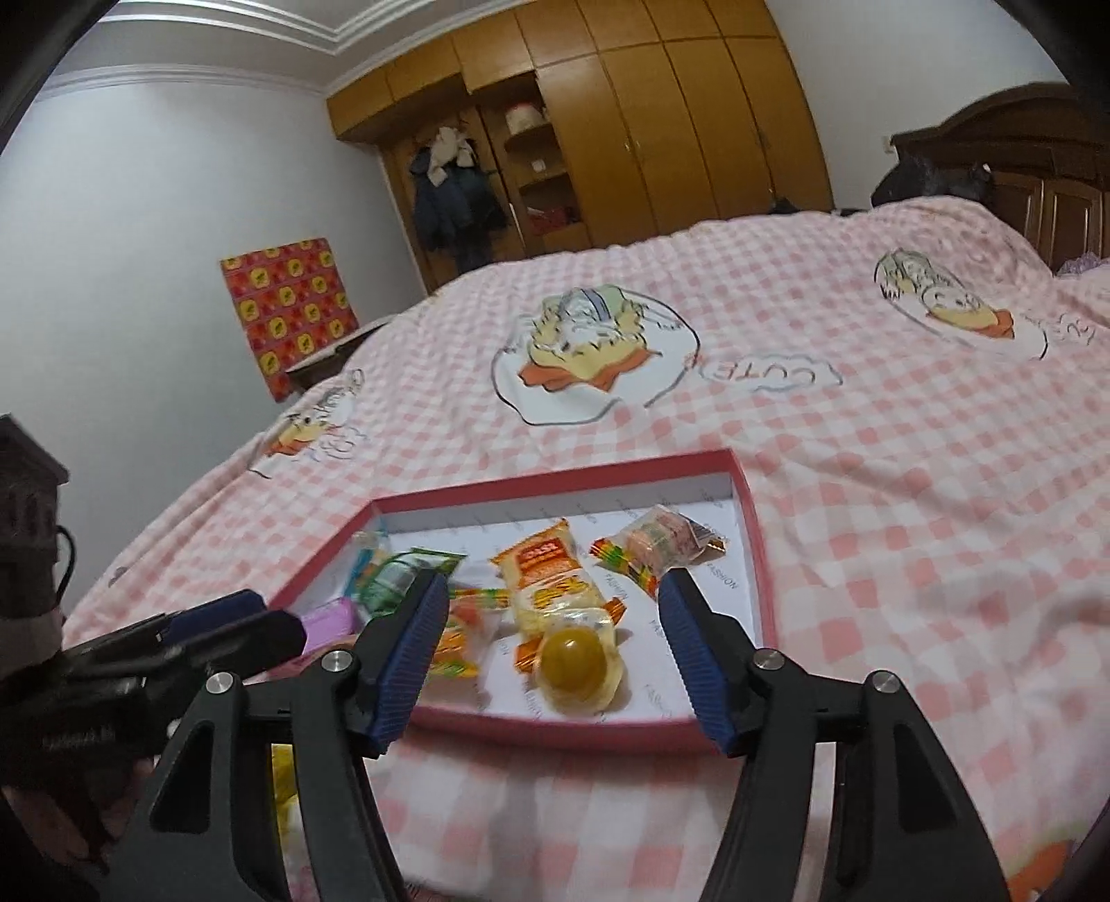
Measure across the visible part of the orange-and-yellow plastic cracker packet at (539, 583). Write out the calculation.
Real size ≈ 3.7 cm
Endpoints: (511, 596), (580, 564)
Size in pixels = sqrt((580 - 511)^2 + (596 - 564)^2) = 76 px
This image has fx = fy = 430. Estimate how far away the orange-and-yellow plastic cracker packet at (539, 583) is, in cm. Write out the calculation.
Depth = focal length * real size / size in pixels = 430 * 3.7 / 76 = 20.9 cm
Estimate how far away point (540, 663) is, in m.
0.15
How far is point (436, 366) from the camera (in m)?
0.61
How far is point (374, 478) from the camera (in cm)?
40.9
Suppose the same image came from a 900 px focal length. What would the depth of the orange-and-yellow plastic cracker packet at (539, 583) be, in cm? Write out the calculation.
Depth = focal length * real size / size in pixels = 900 * 3.7 / 76 = 43.8 cm
